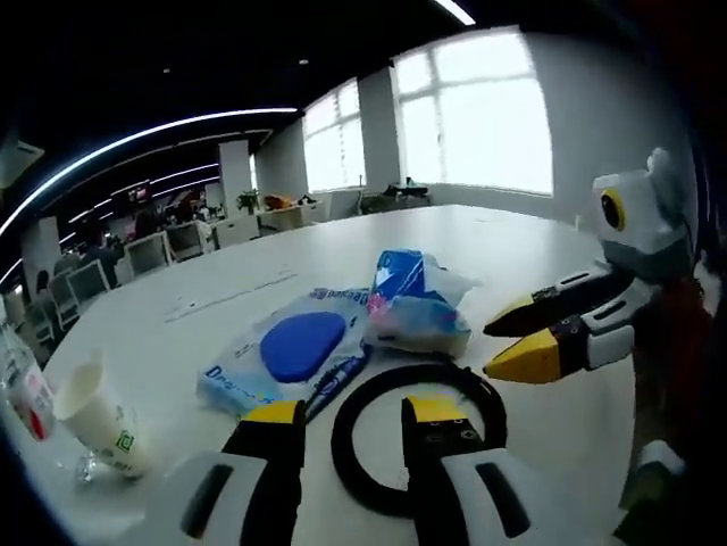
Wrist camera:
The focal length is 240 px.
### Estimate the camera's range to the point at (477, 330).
25.6 cm or so.

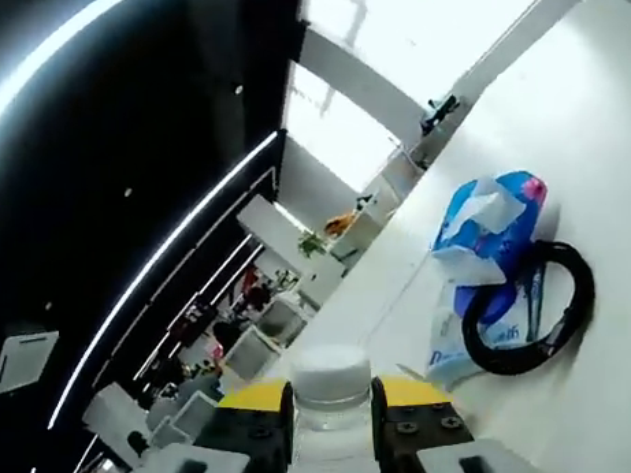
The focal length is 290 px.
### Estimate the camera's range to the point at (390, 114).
324.1 cm or so.

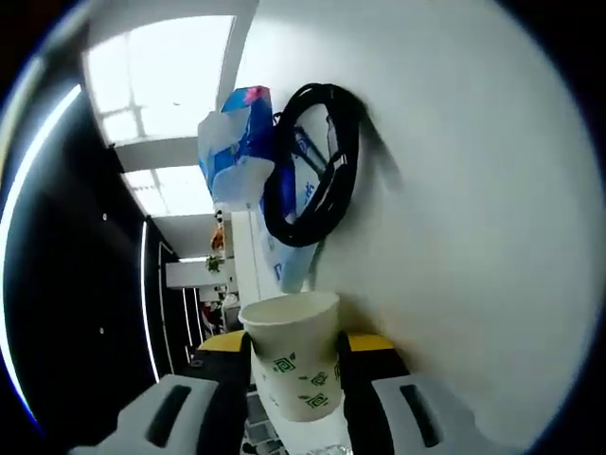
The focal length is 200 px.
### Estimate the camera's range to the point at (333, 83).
11.5 cm or so.

